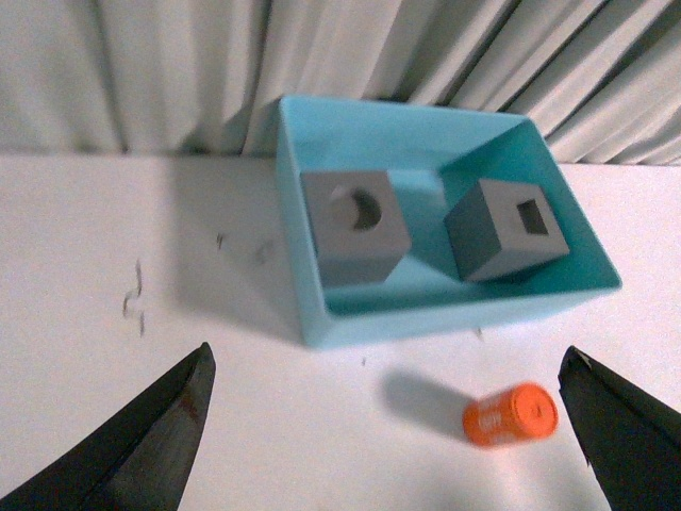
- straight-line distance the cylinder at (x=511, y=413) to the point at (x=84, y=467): 350 millimeters.
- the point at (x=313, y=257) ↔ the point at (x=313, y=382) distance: 129 millimeters.
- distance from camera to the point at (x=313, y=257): 336 millimeters.
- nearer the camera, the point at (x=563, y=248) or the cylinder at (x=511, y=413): The cylinder at (x=511, y=413).
